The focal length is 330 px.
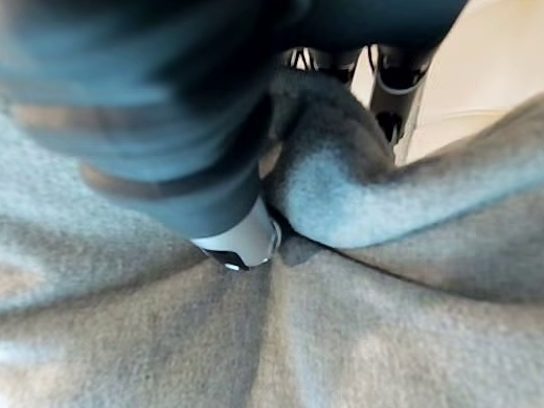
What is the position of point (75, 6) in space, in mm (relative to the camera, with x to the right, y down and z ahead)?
(-26, -26, 43)

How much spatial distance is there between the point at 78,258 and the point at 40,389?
34 mm

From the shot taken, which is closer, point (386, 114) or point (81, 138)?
point (81, 138)

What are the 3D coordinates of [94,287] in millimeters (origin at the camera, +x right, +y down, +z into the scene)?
(-47, 22, 85)

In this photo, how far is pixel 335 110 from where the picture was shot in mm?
98

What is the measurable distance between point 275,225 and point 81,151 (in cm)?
5.7

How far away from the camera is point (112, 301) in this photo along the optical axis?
8.6cm

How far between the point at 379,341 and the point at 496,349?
0.98 inches

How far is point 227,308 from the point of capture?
99 mm

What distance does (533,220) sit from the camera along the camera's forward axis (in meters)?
0.078

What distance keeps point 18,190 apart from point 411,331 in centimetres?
10.0

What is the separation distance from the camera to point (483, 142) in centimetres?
8.0

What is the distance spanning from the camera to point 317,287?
97 millimetres

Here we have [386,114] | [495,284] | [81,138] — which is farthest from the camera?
[386,114]

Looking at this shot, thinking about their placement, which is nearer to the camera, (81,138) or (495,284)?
(81,138)

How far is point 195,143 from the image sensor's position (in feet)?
0.204

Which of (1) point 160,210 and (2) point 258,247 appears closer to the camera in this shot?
(1) point 160,210

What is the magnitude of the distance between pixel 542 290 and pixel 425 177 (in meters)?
0.037

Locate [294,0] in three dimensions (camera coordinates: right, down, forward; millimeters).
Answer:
(4, -40, 67)

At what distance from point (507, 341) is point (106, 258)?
0.321ft

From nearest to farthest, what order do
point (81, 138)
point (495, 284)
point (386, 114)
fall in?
point (81, 138), point (495, 284), point (386, 114)

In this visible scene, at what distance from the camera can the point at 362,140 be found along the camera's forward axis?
0.094 metres

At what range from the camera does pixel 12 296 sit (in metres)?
0.078
